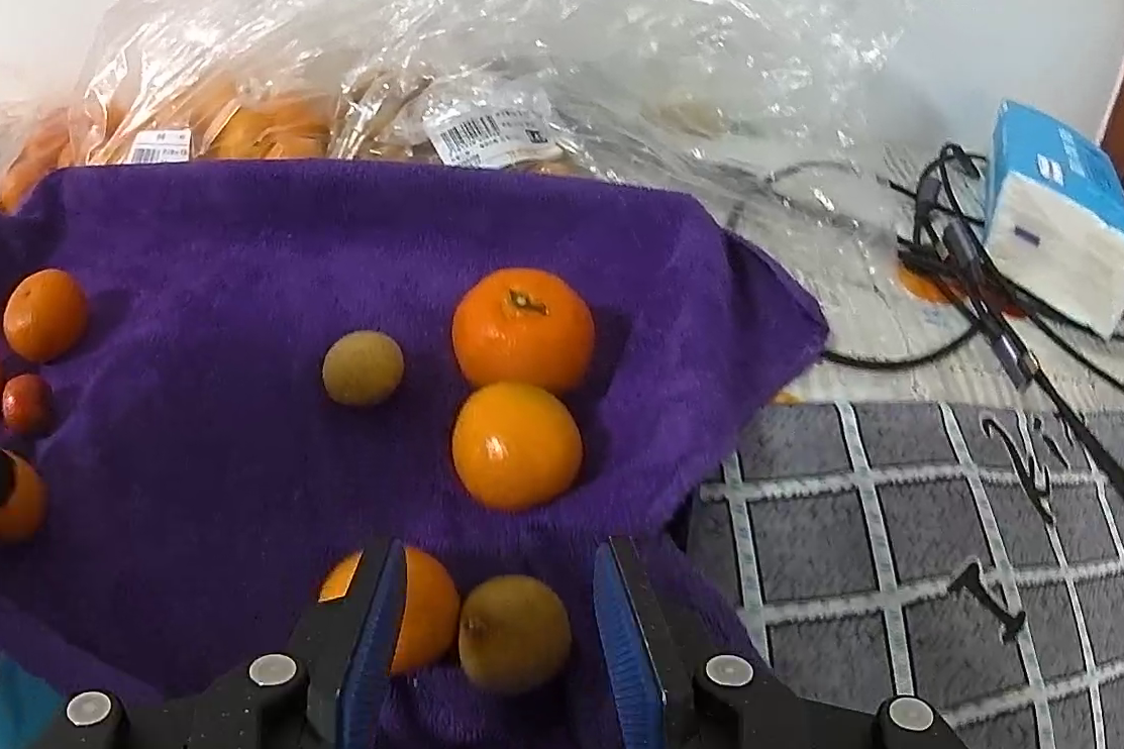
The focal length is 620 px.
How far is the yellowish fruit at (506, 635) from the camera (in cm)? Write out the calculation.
Actual span ≈ 2.5 cm
Opposite edges: (458, 635), (572, 635)
Span in pixels = 572 - 458 = 114 px
Distance = focal length * actual span / span in pixels = 620 * 2.5 / 114 = 13.6 cm
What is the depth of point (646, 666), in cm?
7.8
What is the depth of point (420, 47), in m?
0.263
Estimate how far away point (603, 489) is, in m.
0.156
